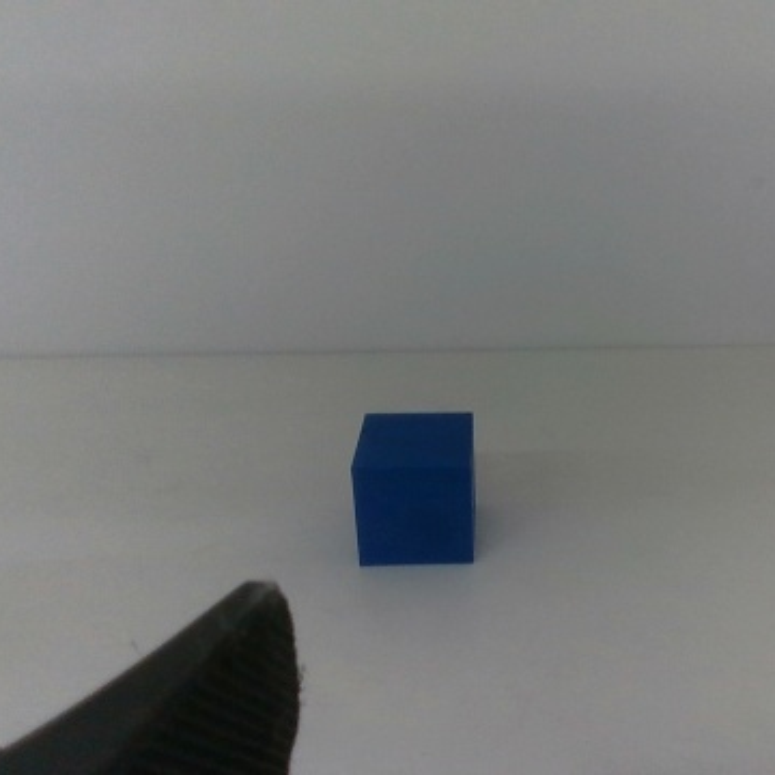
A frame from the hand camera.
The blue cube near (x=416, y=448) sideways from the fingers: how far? 6.0 cm to the left
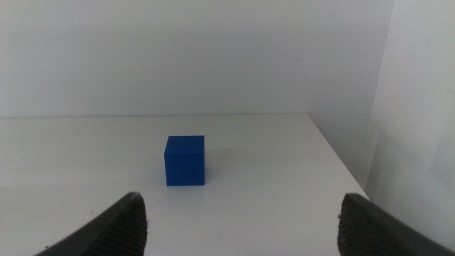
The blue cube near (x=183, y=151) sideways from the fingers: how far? 6.1 cm to the left
